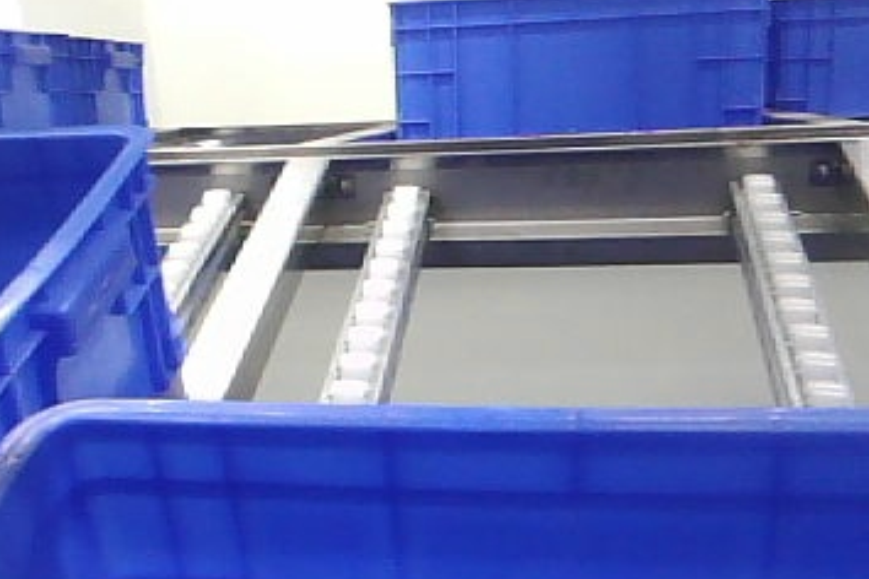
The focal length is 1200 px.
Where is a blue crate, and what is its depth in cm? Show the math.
Pixel: (641, 60)
Edges: (397, 70), (765, 52)
Size in the image = sqrt((765 - 397)^2 + (70 - 52)^2) = 368 px
Actual size ≈ 40.0 cm
Depth = focal length * actual size / size in the image = 1200 * 40.0 / 368 = 130.4 cm
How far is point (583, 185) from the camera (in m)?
1.041
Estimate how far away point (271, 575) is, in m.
0.488
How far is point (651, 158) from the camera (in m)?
1.023
